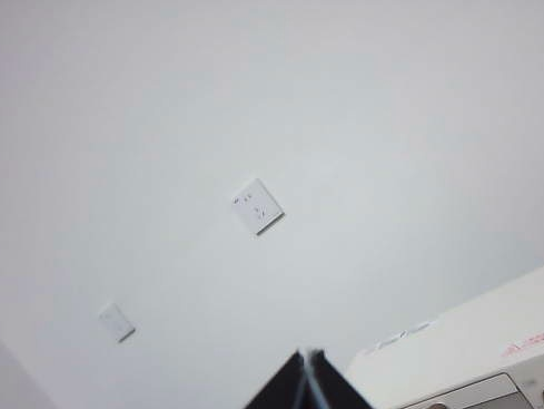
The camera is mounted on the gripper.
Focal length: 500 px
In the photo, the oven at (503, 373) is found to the right of the gripper.
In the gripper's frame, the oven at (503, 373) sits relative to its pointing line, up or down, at 20.3 centimetres down.
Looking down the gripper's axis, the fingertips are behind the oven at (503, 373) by 30.4 centimetres.
